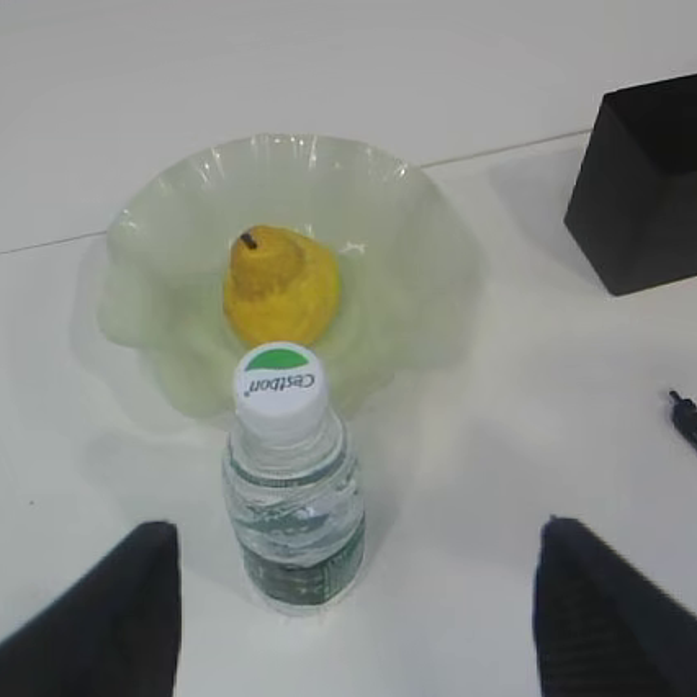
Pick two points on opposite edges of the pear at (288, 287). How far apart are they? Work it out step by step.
True size ≈ 6.7 cm
Endpoints: (223, 287), (339, 287)
Size in pixels = 339 - 223 = 116 px
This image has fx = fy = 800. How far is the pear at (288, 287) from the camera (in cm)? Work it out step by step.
Distance from the camera = focal length × true size / size in pixels = 800 × 6.7 / 116 = 46.2 cm
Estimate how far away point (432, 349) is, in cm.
44.0
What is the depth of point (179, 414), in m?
0.468
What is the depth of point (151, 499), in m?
0.438
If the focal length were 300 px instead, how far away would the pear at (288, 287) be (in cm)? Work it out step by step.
Distance from the camera = focal length × true size / size in pixels = 300 × 6.7 / 116 = 17.3 cm
